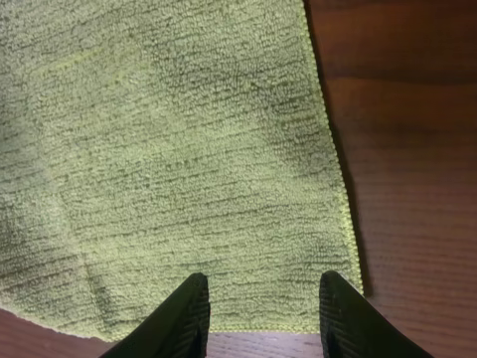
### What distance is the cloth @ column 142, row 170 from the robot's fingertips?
Around 9.8 centimetres.

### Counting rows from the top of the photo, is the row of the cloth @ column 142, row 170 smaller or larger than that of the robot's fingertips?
Smaller.

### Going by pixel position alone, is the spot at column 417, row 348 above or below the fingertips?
Below.

